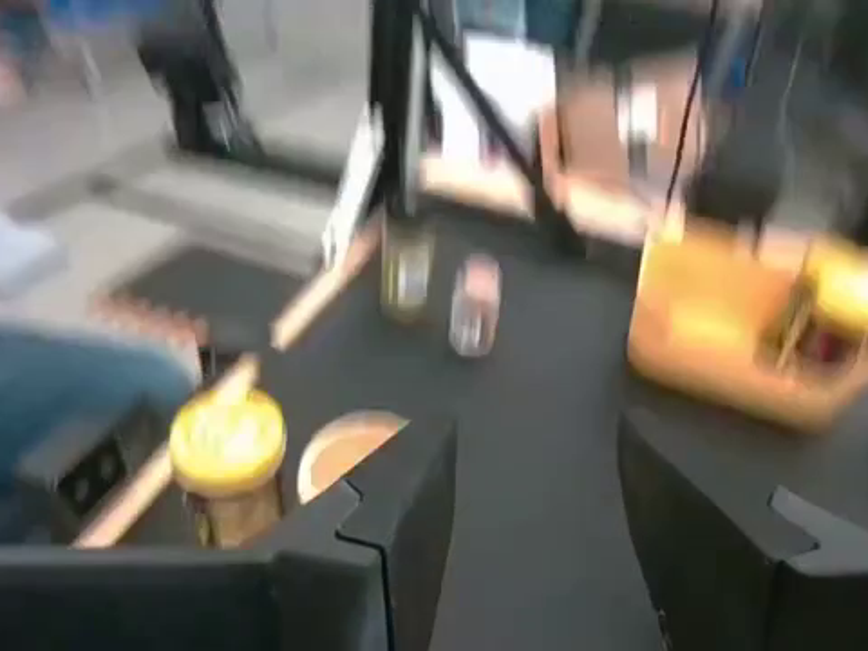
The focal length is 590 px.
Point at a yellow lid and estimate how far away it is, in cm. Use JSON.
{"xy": [228, 442], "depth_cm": 26.4}
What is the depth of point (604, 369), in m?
0.506
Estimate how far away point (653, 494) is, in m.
0.089
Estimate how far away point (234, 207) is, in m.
2.301
